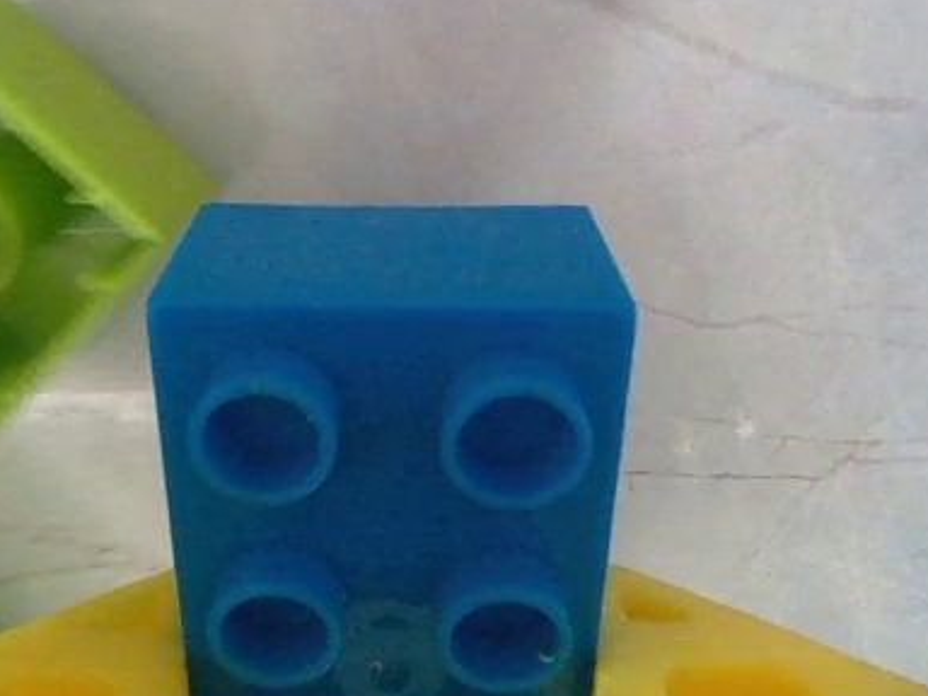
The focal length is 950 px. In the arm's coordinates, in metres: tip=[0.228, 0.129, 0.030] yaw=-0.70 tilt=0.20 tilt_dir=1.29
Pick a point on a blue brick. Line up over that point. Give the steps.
Blue brick: at (390, 499)
Going straight down, the gripper lands at: (388, 620)
Error right in the image ~ 0.002 m
Error up in the image ~ 0.025 m
Image right, in the arm's axes = (cos(yaw), sin(yaw)) = (cos(-0.70), sin(-0.70)) = (0.765, -0.644)
Image up, in the arm's axes = (-sin(yaw), cos(yaw)) = (0.644, 0.765)
Move = error right * image right + error up * image up = 0.002 * (0.765, -0.644) + 0.025 * (0.644, 0.765) = (0.018, 0.018) m
Goal = tip + move = (0.228, 0.129) + (0.018, 0.018) = (0.246, 0.147) m
Distance to move = sqrt(0.018**2 + 0.018**2) = 0.025 m
Lined up before moving (within 0.02 m)? 0.025 >= 0.02, so no
